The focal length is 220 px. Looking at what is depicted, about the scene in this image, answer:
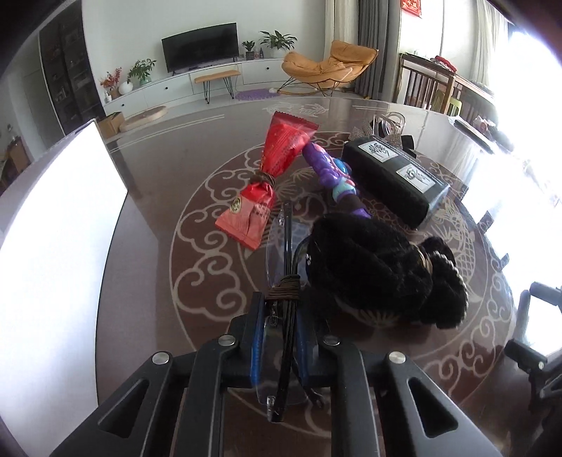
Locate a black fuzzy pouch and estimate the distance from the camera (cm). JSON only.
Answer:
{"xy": [379, 271], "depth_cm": 8.0}

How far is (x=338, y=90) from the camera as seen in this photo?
2.04m

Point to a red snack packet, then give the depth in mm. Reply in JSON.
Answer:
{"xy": [272, 172], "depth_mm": 160}

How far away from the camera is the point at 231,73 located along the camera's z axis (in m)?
1.73

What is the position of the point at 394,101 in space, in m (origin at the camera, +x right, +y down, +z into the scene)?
(1.299, -1.572, 1.719)

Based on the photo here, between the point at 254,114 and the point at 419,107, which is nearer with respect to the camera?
the point at 254,114

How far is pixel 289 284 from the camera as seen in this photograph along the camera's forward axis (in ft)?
0.37

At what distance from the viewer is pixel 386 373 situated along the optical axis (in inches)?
2.39

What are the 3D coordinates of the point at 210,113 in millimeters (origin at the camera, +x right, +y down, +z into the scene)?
(-124, -249, 342)

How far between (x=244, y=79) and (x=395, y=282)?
2714 mm

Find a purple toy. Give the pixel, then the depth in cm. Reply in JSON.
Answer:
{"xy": [334, 176], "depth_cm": 15.6}

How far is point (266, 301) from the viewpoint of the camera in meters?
0.11

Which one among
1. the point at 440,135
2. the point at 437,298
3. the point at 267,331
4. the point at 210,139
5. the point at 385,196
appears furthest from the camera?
the point at 440,135

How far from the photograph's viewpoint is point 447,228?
0.537 ft

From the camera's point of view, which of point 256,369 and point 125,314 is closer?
point 256,369

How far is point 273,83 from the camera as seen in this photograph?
2048 millimetres

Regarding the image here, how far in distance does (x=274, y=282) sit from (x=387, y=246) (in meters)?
0.07

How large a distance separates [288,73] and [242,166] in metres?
1.84

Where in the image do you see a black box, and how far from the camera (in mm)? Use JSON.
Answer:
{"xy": [393, 176], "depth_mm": 157}

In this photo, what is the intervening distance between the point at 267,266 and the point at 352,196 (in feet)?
0.27

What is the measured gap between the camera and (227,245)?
15.9 cm
